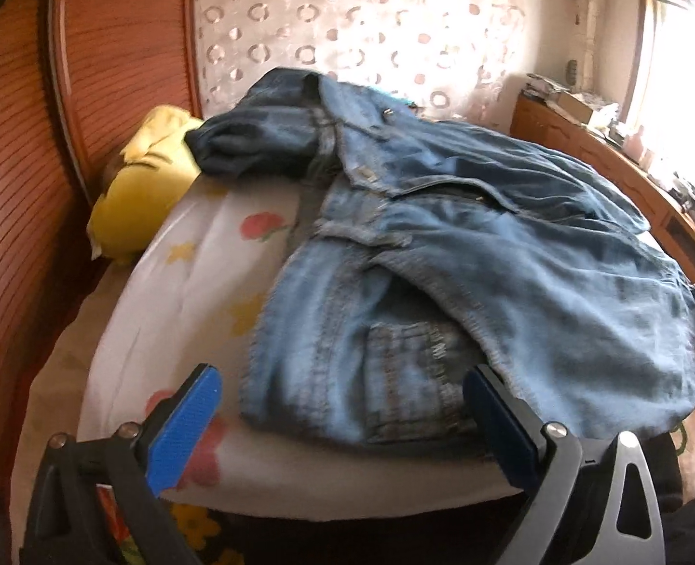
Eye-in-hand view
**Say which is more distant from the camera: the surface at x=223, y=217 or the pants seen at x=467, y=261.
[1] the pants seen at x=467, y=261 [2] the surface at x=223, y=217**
2

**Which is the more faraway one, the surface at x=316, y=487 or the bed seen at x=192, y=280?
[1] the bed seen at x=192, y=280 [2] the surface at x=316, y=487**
1

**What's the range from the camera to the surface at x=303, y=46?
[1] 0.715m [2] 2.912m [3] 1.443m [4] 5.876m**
3

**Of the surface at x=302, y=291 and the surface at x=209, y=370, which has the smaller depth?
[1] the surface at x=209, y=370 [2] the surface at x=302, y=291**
1

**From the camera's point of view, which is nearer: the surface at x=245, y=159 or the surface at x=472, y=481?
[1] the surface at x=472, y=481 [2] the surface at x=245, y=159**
1

